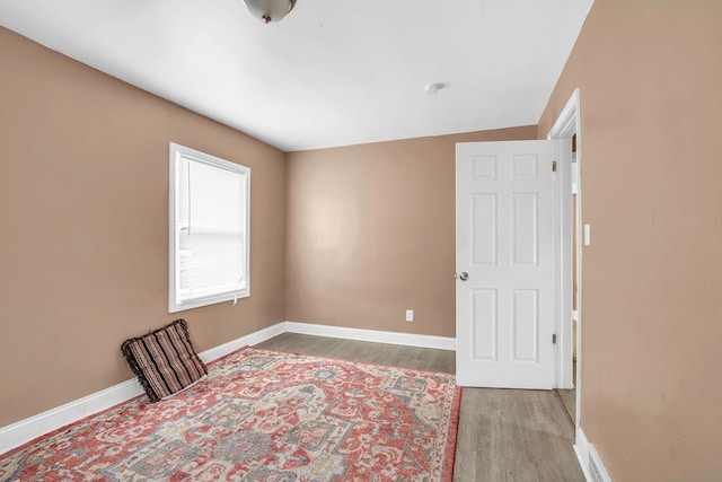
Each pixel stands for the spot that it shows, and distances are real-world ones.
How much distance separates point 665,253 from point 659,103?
1.67ft

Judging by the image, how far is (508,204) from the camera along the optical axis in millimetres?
2746

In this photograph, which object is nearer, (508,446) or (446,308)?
(508,446)

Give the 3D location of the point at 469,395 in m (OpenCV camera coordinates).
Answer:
(0.87, 1.24, 2.62)

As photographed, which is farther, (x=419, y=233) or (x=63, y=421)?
(x=419, y=233)

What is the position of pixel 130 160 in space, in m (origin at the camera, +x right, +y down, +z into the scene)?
(-1.84, -0.64, 2.61)

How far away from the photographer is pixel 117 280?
2531 mm

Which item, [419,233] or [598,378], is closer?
[598,378]

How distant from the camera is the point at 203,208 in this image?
3295mm

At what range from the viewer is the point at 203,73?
2479 millimetres

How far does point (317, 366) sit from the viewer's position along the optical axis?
3242mm

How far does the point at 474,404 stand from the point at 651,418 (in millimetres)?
1497

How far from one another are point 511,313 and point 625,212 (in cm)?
155

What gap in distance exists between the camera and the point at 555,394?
2.61 metres

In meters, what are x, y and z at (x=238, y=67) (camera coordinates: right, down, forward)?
(-0.89, -1.26, 2.38)

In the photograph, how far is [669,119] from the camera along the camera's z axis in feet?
3.42

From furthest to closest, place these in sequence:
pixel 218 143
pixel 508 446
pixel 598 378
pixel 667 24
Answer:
pixel 218 143 > pixel 508 446 > pixel 598 378 > pixel 667 24

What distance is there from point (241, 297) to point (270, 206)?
1.24 metres

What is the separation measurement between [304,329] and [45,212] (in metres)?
2.98

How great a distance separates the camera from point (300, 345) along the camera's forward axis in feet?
12.8

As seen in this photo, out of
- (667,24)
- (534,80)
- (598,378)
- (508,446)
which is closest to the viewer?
(667,24)

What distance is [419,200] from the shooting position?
3.93 m

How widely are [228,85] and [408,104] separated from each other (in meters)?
1.57
